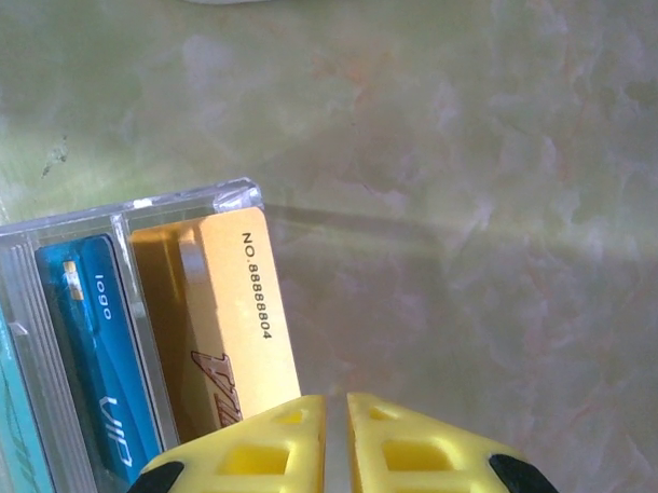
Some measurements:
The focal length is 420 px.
(1) What's the z-distance of the spot at (482, 330) from the camera, in cm?
Solution: ~16.7 cm.
(2) Work out how far the spot at (552, 264) is from the camera's viewpoint. Use cm.
Solution: ~16.7 cm.
(3) Find the distance between the spot at (626, 164) and the camera. Use cm.
Solution: ~16.6 cm.
(4) Guess how far the spot at (570, 325) is from the lens. Use cm.
Solution: ~17.0 cm.
(5) Where along the depth axis is the spot at (100, 410), counting from the camera, in cm?
Solution: ~11.5 cm.
(6) What is the distance between the spot at (482, 330) and the spot at (570, 325), measured point to point, in cm?
Solution: ~3.7 cm.
(7) How far apart, point to point, are the spot at (100, 410) and the spot at (552, 264), in cm?
Solution: ~16.6 cm.
(8) From this vantage point, how far off is the spot at (484, 331), in cm?
Solution: ~16.7 cm.
